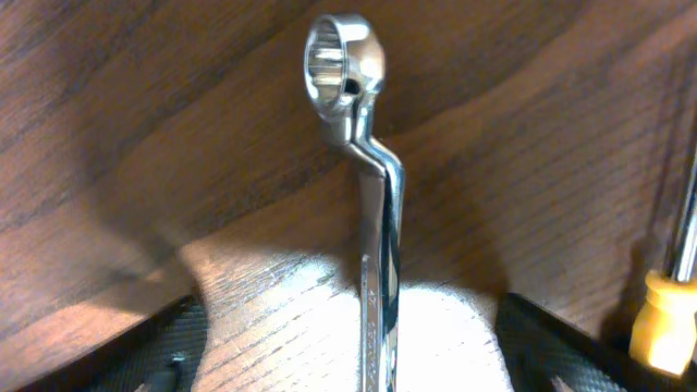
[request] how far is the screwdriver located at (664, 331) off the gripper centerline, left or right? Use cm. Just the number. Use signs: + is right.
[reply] +7.8
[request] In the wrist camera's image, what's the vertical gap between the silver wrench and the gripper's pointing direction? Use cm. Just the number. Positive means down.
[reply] -6.7
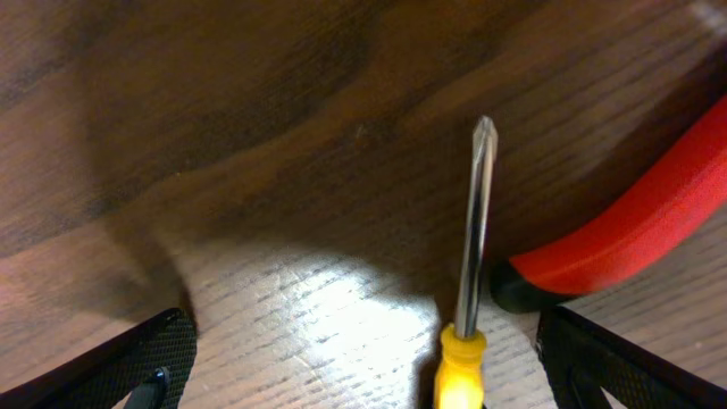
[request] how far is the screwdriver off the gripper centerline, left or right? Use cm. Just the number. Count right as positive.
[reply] +2.4
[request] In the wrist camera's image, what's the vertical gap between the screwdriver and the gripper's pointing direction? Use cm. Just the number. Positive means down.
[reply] +0.6
